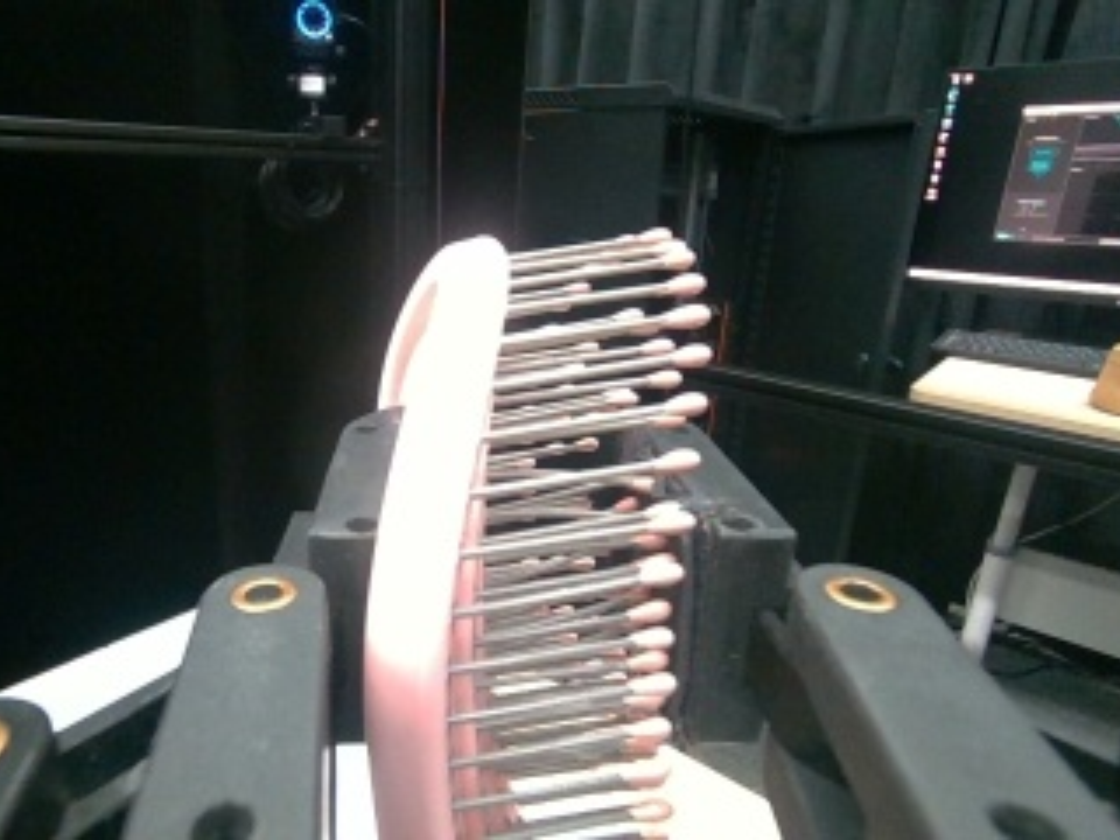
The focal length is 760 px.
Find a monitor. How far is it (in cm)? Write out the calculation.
Pixel: (1055, 190)
Opposite edges: (1051, 64), (1051, 295)
Span in pixels = 295 - 64 = 231 px
Real span ~ 35.2 cm
Distance = focal length * real span / span in pixels = 760 * 35.2 / 231 = 115.8 cm
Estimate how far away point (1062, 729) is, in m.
1.450
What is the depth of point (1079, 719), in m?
1.481
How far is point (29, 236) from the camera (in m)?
1.057
